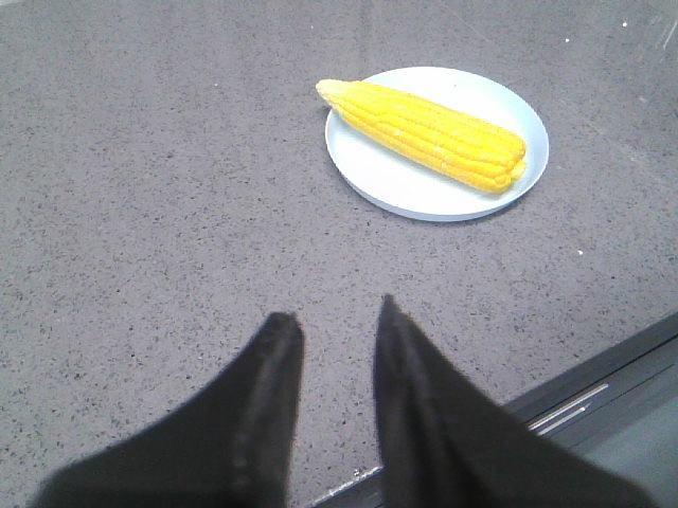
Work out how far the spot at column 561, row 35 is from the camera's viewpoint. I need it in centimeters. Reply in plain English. Roughly 56.0 centimetres.
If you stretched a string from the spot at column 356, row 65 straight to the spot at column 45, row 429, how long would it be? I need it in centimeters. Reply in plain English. Estimated: 40.7 centimetres.
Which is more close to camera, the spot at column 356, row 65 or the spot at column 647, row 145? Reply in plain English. The spot at column 647, row 145 is closer.
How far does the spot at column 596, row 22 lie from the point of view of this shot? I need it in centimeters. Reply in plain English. It's about 57.5 centimetres away.
